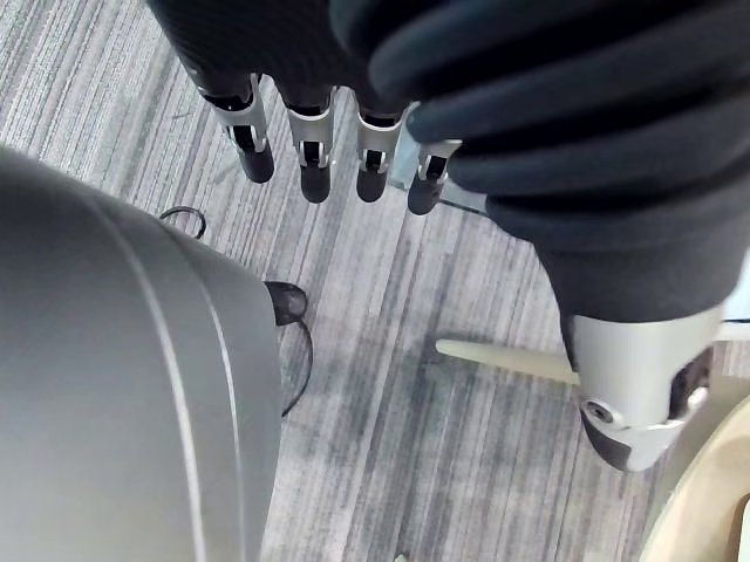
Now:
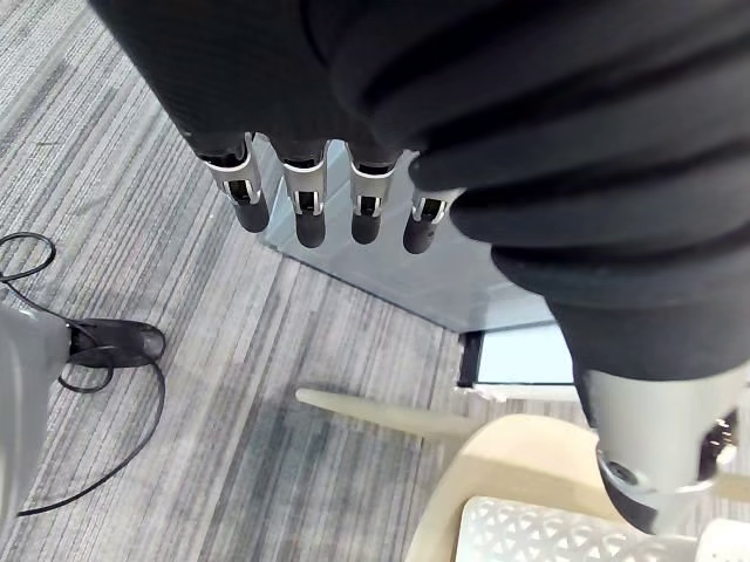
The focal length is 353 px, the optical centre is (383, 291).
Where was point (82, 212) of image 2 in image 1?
[220, 180]
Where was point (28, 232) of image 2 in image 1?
[180, 206]
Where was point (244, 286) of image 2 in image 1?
[371, 236]
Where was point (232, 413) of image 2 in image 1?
[374, 366]
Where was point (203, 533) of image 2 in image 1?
[358, 478]
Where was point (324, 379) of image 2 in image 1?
[465, 329]
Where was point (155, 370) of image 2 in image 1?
[301, 327]
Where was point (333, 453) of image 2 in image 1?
[479, 408]
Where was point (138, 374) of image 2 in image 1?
[287, 331]
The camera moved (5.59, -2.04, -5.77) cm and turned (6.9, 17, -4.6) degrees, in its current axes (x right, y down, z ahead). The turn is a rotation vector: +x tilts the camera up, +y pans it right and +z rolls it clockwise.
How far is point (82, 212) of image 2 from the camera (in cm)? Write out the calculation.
Match in image 1: (220, 180)
Lens distortion: small
Corrected for the turn = (220, 180) rotated by (-6.9, -17, 4.6) degrees = (88, 188)
Disparity in y = 188 - 212 = -24 px
Pixels from centre = 188 - 291 = -103 px
Depth = (focal length * move down - pixels from centre * move ahead) / disparity = (353 * (-2.04) - (-103) * (-5.77)) / (-24) = (-720.12 - 594.31) / (-24) = -1314.43 / (-24) = 54.8 cm
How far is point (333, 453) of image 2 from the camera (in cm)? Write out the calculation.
Match in image 1: (479, 408)
Lens distortion: small
Corrected for the turn = (479, 408) rotated by (-6.9, -17, 4.6) degrees = (362, 456)
Disparity in x = 362 - 333 = 29 px
Pixels from centre = 362 - 383 = -21 px
Depth = (focal length * move right - pixels from centre * move ahead) / disparity = (353 * 5.59 - (-21) * (-5.77)) / 29 = (1973.27 - 121.17) / 29 = 1852.1 / 29 = 63.9 cm
